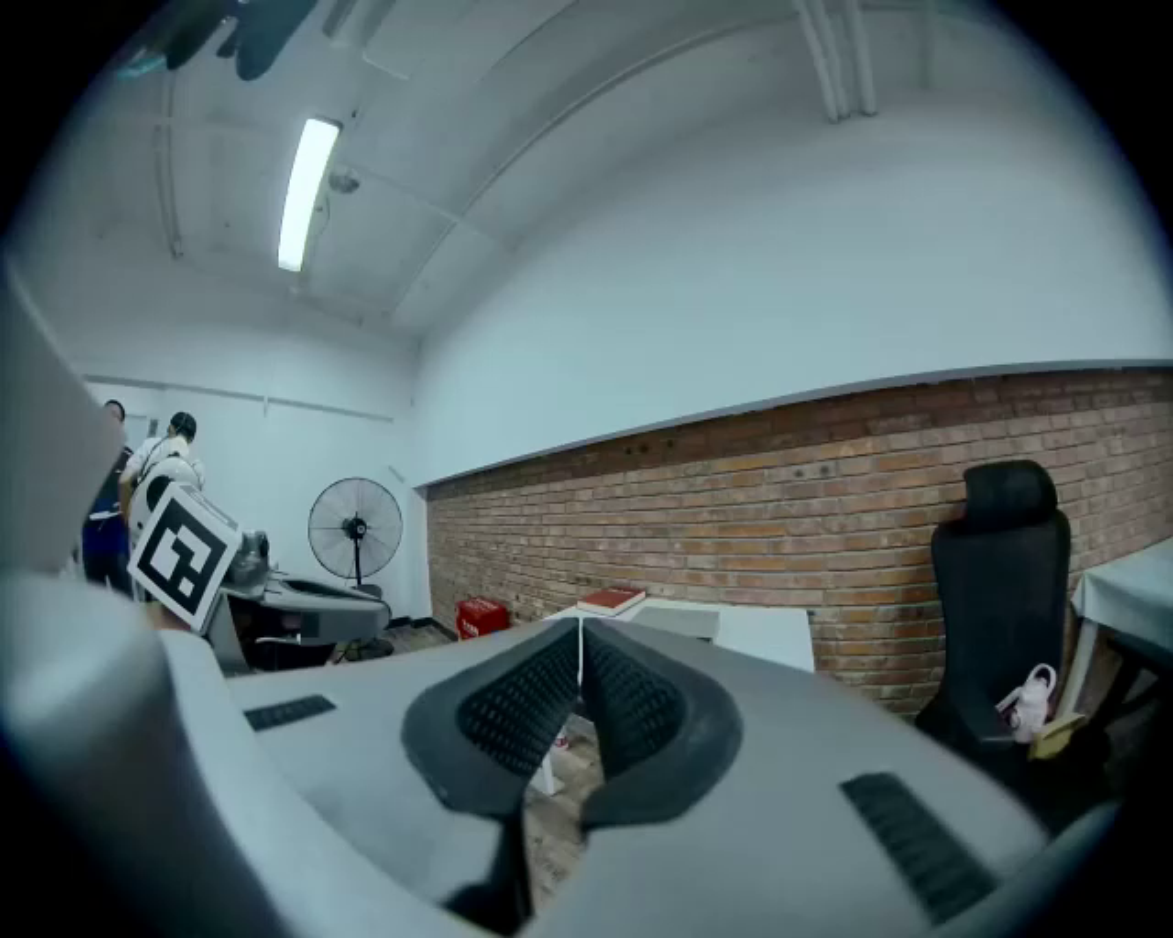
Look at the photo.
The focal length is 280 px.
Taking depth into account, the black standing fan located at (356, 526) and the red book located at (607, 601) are 1.92 m apart.
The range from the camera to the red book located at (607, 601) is 0.94 m.
